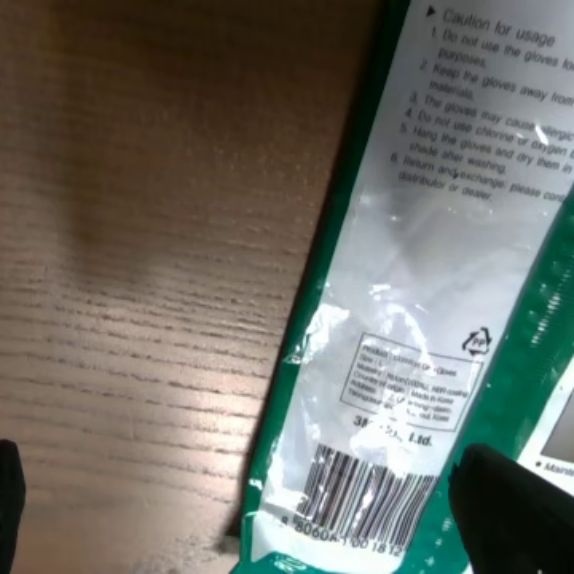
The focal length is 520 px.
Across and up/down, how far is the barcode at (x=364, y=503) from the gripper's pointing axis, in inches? 1.5 inches to the right / 2.0 inches down
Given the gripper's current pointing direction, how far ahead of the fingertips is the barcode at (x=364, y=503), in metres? 0.038 metres
